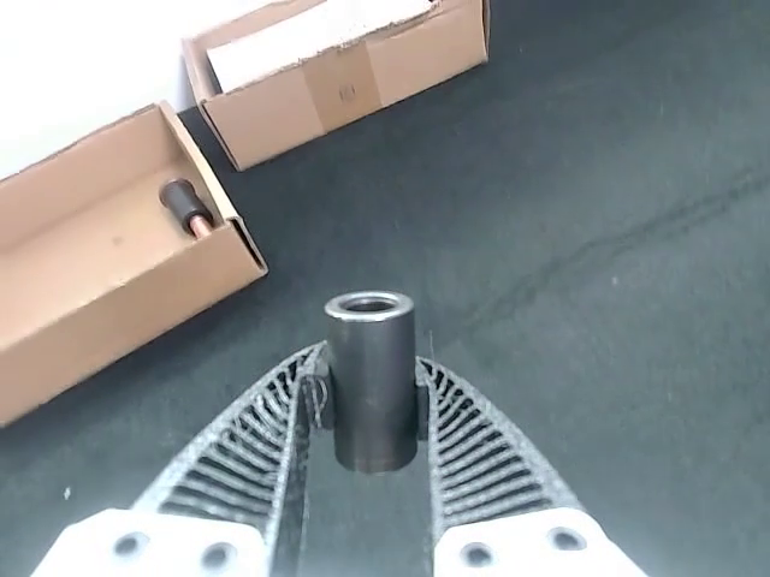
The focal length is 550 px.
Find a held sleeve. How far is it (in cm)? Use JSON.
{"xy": [371, 398], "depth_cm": 12.0}
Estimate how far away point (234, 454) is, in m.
0.10
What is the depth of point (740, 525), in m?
0.17
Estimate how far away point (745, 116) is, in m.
0.28
